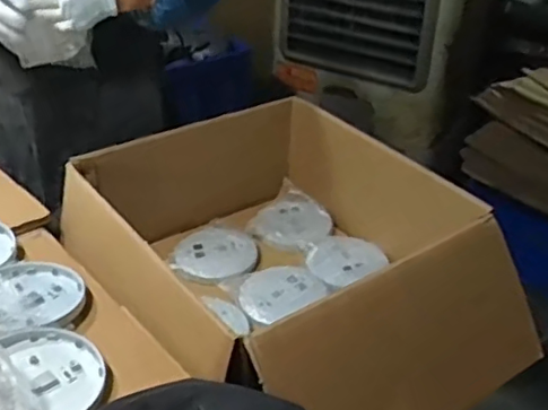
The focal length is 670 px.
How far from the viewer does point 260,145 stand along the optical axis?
126.0cm

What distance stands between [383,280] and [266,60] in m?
2.08

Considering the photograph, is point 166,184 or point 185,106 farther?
point 185,106

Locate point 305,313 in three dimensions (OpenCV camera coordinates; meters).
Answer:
(0.034, 0.117, 0.723)

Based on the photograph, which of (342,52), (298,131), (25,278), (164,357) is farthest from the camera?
(342,52)

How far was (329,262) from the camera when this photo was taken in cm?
108.7

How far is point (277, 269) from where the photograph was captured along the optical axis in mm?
1066

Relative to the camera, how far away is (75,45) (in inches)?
40.38

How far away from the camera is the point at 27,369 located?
0.74 meters

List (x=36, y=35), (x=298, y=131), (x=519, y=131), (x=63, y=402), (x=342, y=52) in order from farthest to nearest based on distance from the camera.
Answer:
(x=342, y=52) > (x=519, y=131) > (x=298, y=131) > (x=36, y=35) > (x=63, y=402)

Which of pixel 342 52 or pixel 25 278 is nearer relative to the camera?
pixel 25 278

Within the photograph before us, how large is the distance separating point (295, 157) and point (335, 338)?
0.57m

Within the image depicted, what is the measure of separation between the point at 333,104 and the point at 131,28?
1110 mm

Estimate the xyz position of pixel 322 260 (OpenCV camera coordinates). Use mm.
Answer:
(79, 90, 1090)

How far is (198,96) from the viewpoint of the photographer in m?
2.00

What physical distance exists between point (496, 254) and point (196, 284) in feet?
1.52

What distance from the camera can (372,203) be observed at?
1143mm

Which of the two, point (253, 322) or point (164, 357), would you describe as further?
point (253, 322)

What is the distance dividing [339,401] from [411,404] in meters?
0.09

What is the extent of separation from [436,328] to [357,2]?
1378mm

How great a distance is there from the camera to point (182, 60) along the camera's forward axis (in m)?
1.95

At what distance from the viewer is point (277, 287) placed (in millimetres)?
1044

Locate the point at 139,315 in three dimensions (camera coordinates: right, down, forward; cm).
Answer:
(-16.0, 13.3, 81.2)
